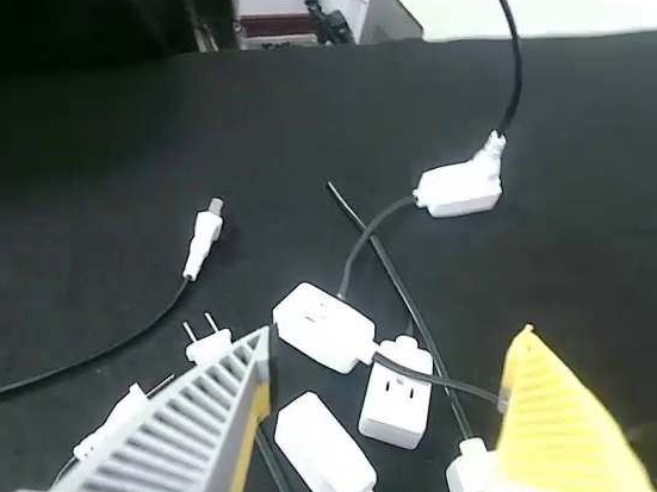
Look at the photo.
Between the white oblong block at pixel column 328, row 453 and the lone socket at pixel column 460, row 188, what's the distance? It comes to 196 millimetres.
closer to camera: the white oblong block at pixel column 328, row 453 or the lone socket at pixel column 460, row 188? the white oblong block
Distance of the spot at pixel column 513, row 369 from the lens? Around 107 millimetres.
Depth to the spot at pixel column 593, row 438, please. Looks like 85 millimetres.
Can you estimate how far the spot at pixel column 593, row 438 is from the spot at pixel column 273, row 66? My estimate is 384 millimetres.
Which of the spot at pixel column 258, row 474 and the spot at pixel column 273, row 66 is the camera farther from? The spot at pixel column 273, row 66 sits farther back.
